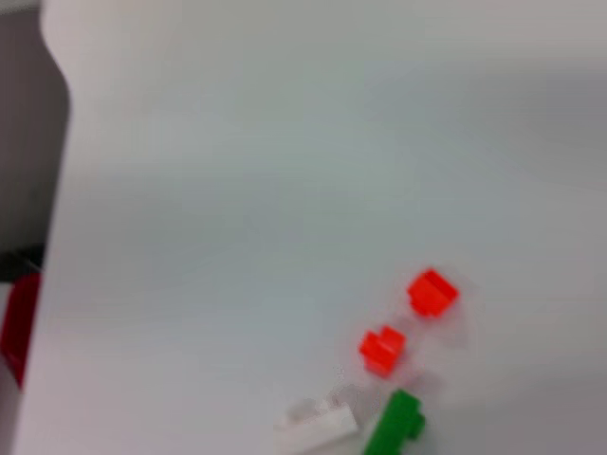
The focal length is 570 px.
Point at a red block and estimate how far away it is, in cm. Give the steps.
Location: (431, 291)
Opposite edges: (416, 311), (444, 278)
Span in the image = sqrt((444 - 416)^2 + (311 - 278)^2) = 43 px
Physical span ≈ 1.7 cm
Depth = focal length * physical span / span in the image = 570 * 1.7 / 43 = 22.5 cm
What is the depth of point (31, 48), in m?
0.627
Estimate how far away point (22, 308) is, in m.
0.709
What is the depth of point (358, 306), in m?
0.230
